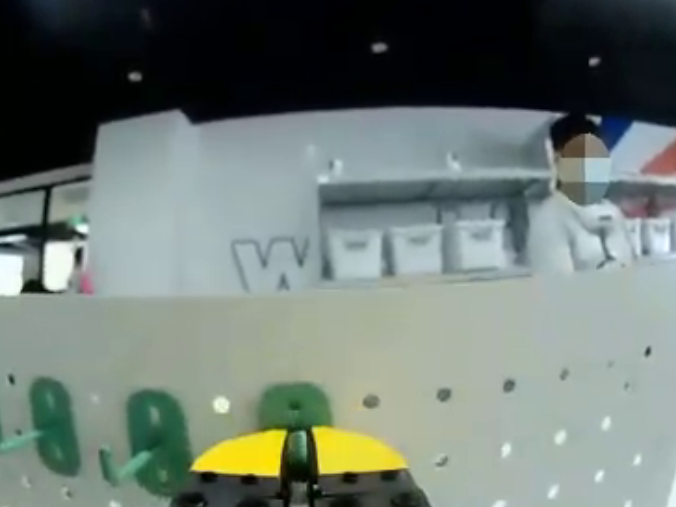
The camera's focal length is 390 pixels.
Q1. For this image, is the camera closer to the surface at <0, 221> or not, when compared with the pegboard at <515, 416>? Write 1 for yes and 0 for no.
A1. 0

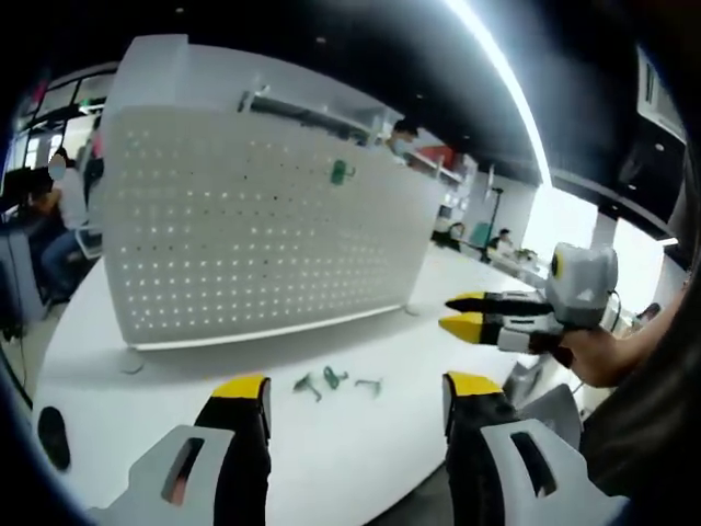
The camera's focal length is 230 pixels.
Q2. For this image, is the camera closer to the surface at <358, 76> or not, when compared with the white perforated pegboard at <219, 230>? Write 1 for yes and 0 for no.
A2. 0

